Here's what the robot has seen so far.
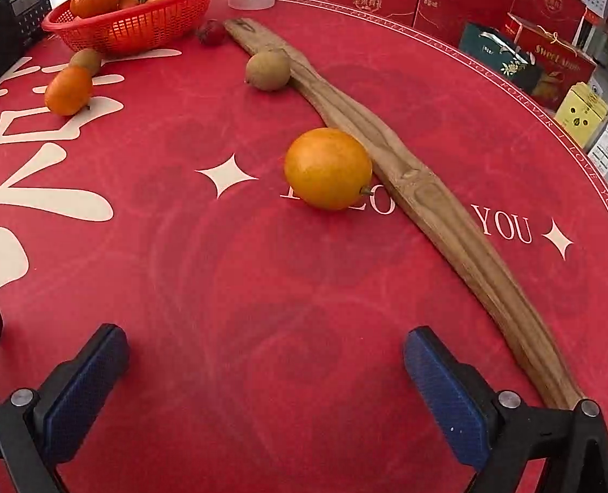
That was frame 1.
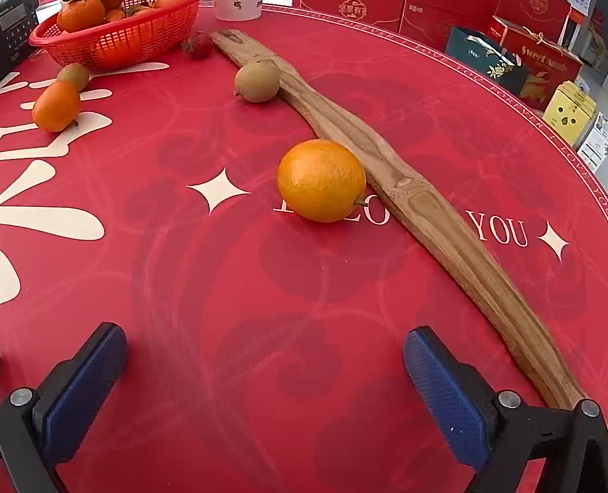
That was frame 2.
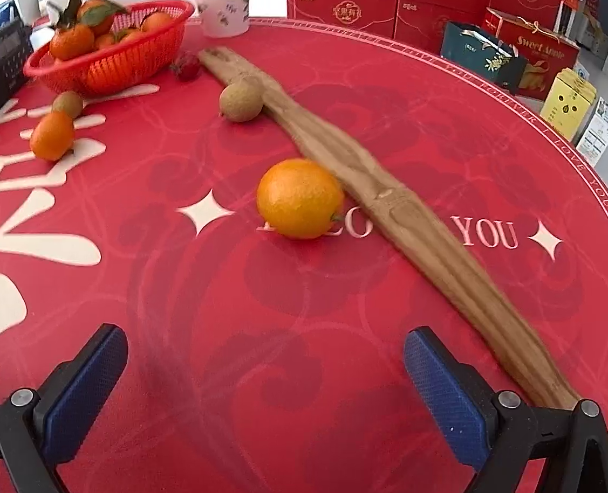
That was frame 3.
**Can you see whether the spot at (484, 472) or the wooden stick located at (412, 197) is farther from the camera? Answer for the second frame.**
Looks like the wooden stick located at (412, 197).

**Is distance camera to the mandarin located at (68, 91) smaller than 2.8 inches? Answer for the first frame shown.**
No.

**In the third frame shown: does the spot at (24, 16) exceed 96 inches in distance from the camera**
No.

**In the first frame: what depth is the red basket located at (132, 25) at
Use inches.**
About 7.1 inches from the camera.

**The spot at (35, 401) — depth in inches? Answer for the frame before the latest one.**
Looks like 2.2 inches.

